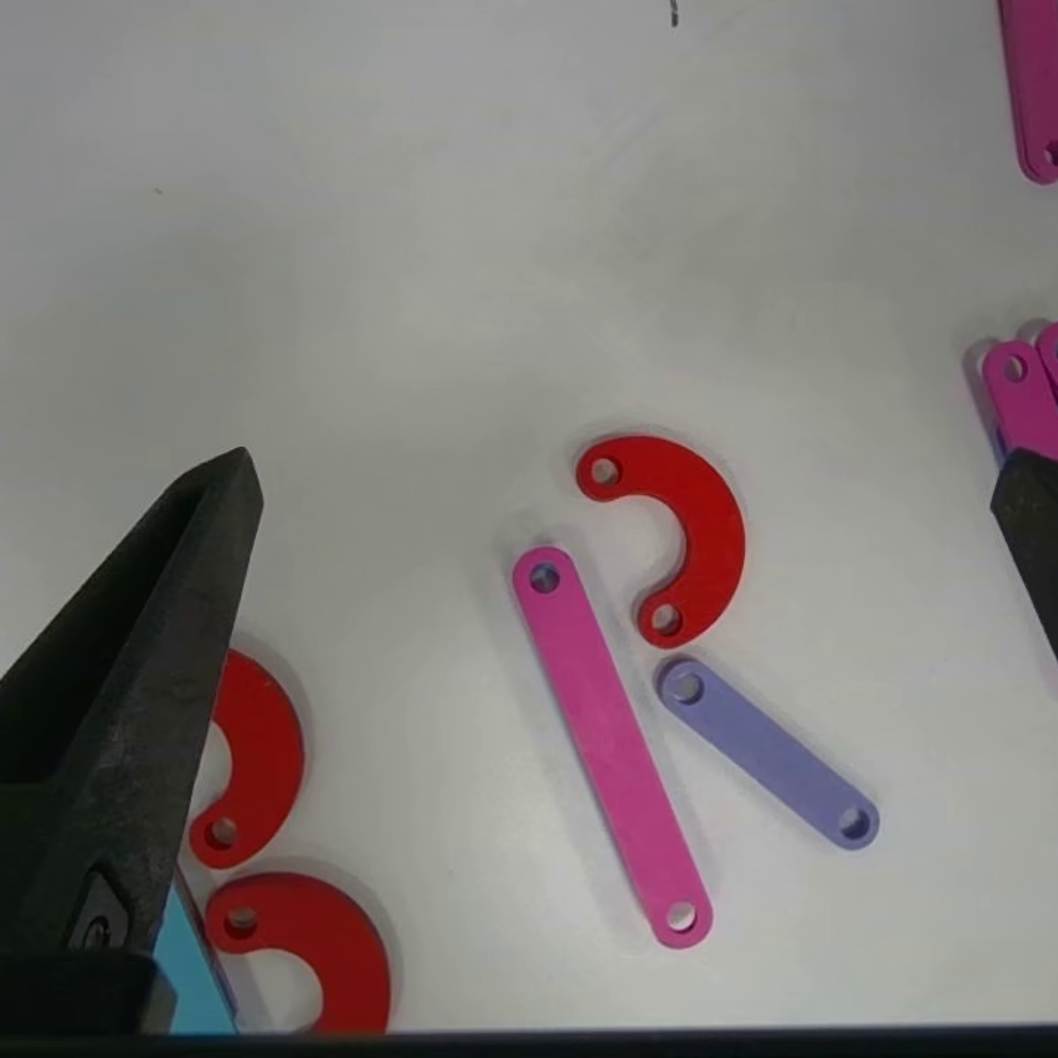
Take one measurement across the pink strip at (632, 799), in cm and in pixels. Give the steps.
Physical span ~ 13.2 cm
Edges: (532, 550), (691, 945)
Span in the image = sqrt((691 - 532)**2 + (945 - 550)**2) = 426 px
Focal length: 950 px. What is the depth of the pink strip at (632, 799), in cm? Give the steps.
Depth = focal length * physical span / span in the image = 950 * 13.2 / 426 = 29.4 cm
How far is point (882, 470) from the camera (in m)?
0.32
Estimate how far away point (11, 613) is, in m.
0.28
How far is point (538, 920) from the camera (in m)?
0.30
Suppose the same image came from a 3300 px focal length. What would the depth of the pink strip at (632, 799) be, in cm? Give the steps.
Depth = focal length * physical span / span in the image = 3300 * 13.2 / 426 = 102.3 cm
